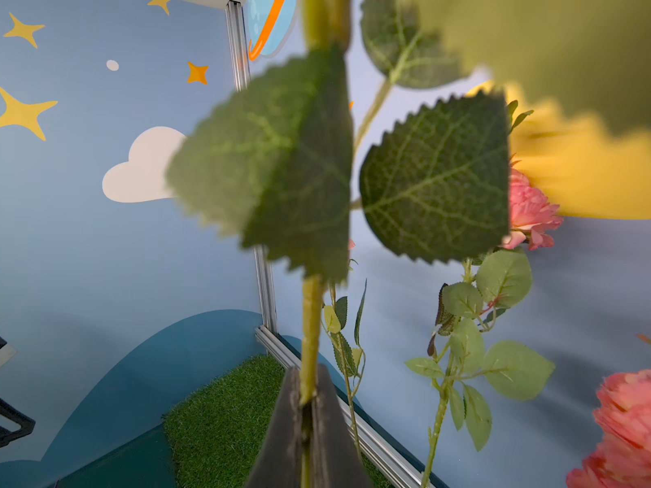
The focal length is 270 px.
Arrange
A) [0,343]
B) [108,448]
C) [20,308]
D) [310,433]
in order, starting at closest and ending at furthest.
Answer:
[310,433] < [0,343] < [20,308] < [108,448]

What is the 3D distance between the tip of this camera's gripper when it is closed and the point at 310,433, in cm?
1.9

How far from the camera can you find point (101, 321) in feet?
1.893

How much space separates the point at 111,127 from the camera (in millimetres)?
545

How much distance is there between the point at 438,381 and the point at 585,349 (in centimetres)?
15.6

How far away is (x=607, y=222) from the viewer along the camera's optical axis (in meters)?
0.267

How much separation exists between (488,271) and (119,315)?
0.723m

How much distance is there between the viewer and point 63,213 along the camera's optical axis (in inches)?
20.07

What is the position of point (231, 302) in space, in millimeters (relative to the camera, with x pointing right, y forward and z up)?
(-278, 787, -157)

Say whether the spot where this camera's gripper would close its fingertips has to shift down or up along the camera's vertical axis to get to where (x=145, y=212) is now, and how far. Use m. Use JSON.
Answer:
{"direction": "up", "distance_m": 0.117}

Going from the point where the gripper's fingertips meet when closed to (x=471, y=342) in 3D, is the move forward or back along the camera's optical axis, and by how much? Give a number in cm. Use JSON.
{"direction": "forward", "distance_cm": 14.7}

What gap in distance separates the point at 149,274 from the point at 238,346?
32.1 centimetres

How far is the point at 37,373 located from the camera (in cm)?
51.6

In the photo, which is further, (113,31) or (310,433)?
(113,31)

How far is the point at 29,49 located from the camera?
44.5 centimetres

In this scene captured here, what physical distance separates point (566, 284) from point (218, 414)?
0.728 meters

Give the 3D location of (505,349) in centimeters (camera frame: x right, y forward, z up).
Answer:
(13.1, 21.8, -7.2)

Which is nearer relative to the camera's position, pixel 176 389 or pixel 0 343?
pixel 0 343

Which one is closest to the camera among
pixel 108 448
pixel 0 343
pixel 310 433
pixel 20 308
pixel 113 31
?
pixel 310 433

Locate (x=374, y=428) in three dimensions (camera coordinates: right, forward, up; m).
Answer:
(0.095, 0.584, -0.348)

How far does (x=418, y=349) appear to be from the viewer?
46.4cm

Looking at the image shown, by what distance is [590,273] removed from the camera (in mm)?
285

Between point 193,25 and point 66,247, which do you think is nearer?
point 66,247

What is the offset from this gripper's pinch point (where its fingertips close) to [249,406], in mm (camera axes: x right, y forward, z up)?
(-189, 600, -337)

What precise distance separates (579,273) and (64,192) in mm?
820

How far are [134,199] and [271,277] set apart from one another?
40.5cm

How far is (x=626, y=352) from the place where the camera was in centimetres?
27.9
